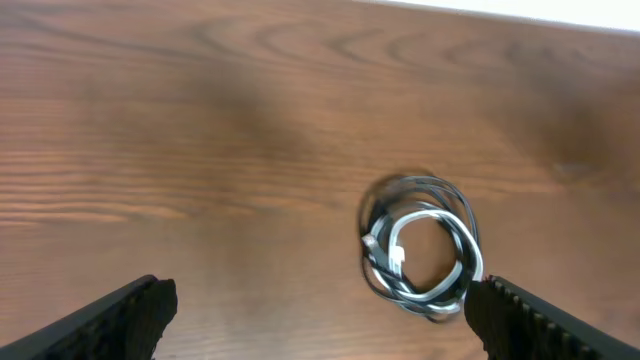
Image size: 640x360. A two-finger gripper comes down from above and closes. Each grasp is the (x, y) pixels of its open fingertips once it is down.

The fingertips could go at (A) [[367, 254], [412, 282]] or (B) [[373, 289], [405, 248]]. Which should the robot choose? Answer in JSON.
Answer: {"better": "B", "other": "too_narrow"}

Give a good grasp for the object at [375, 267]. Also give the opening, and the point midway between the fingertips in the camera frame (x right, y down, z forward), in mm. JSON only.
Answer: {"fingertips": [[419, 277], [430, 323]], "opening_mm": 54, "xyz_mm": [125, 145, 393]}

